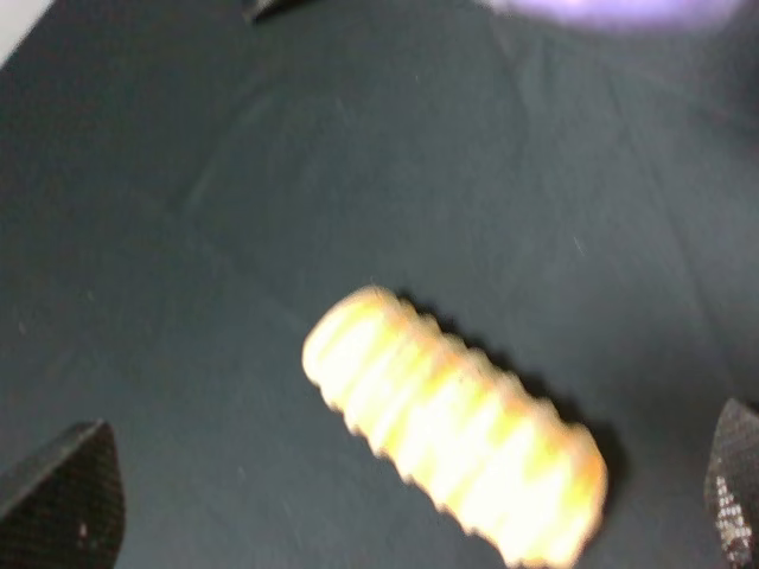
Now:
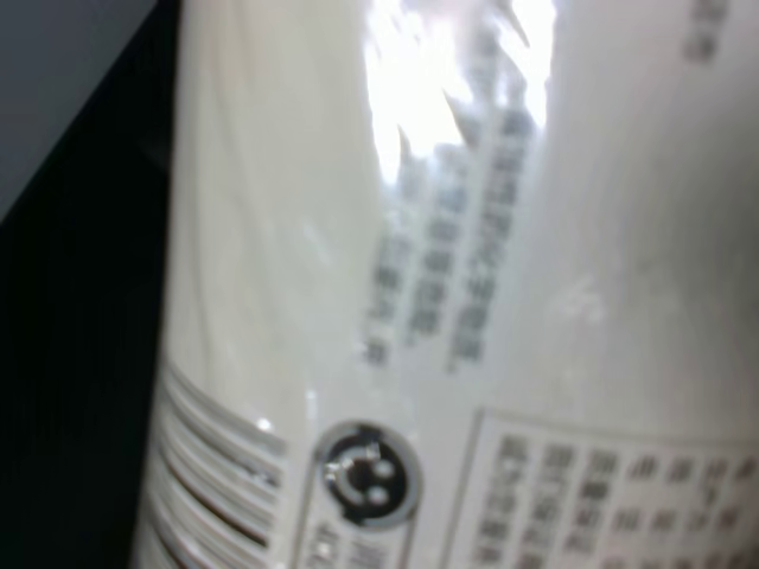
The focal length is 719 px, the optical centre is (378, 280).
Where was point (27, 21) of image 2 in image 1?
out of view
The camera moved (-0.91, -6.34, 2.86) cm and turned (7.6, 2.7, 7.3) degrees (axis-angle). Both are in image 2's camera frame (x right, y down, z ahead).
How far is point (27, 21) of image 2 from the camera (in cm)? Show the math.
Same point in image 1: out of view, so can't triangulate
Depth by eye ≈ 53.9 cm
